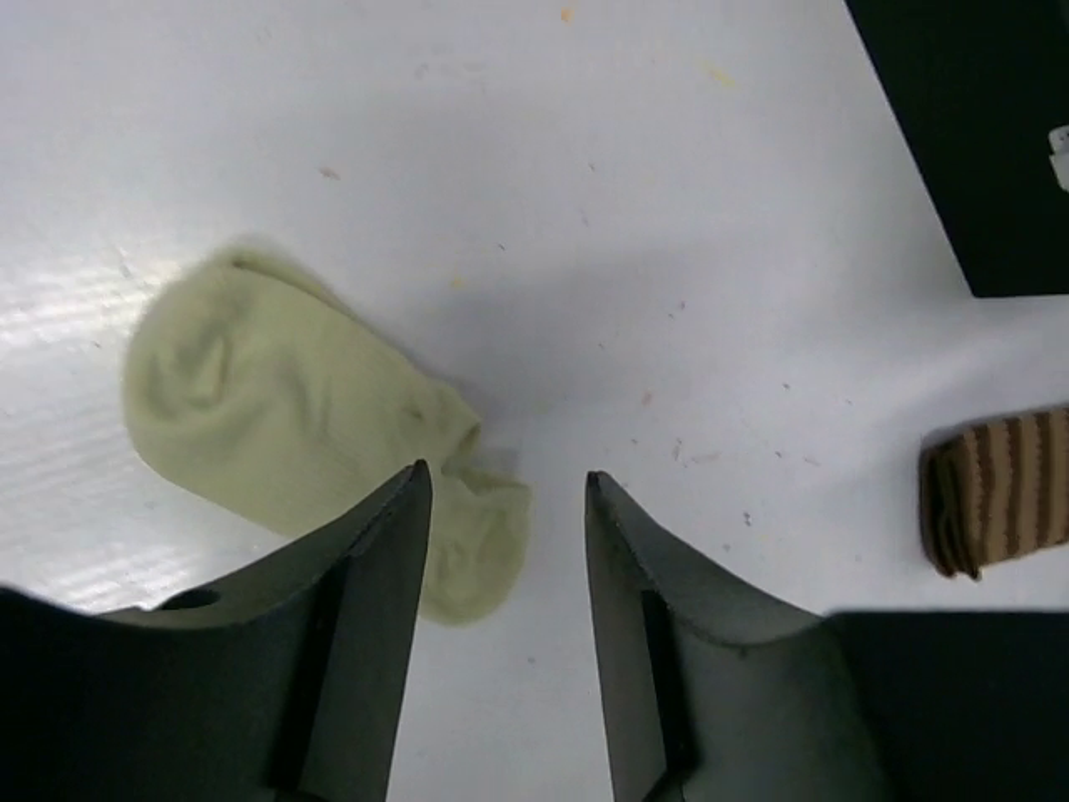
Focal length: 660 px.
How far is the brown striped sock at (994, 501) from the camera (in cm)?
35.1
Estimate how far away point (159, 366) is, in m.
0.21
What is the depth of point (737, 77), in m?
0.27
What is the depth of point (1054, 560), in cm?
38.5
